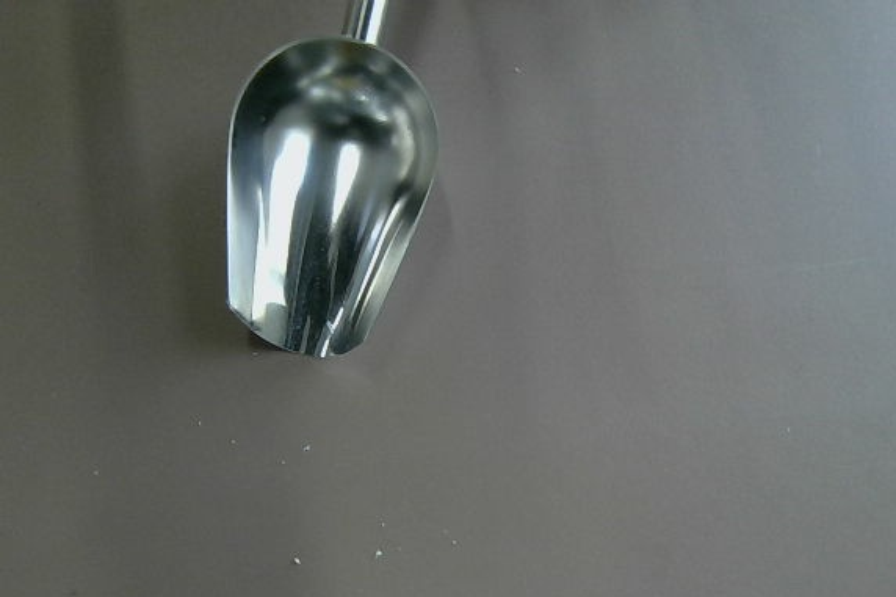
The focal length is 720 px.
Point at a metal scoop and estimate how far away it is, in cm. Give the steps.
Position in the image: (321, 202)
Endpoints: (323, 358), (337, 37)
Apparent span = sqrt((337 - 323)**2 + (358 - 37)**2) = 321 px
Physical span ~ 15.0 cm
Distance = focal length * physical span / apparent span = 720 * 15.0 / 321 = 33.6 cm
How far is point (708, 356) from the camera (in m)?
0.383
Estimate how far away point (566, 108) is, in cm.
39.0
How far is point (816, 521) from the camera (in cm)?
37.9
